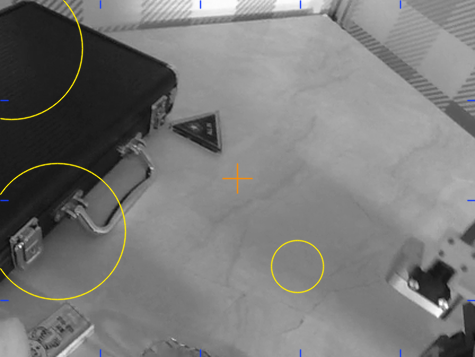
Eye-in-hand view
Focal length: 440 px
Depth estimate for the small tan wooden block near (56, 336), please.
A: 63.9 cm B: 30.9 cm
B
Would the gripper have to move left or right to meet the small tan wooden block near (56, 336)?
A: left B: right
A
